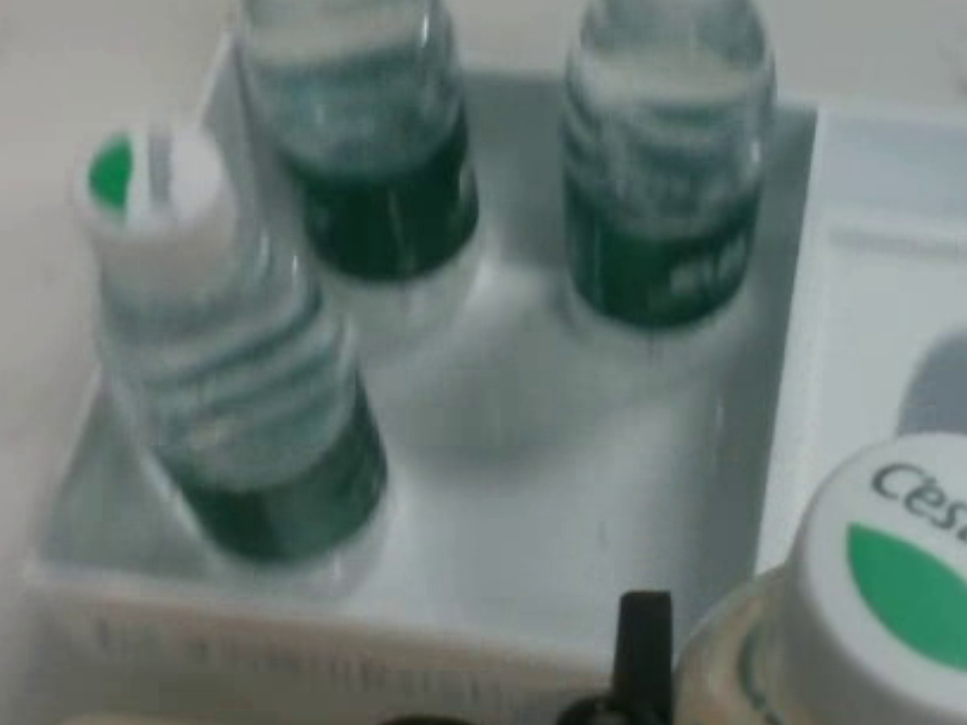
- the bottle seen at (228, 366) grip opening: 2.3 in.
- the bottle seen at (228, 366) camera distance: 13.3 in.
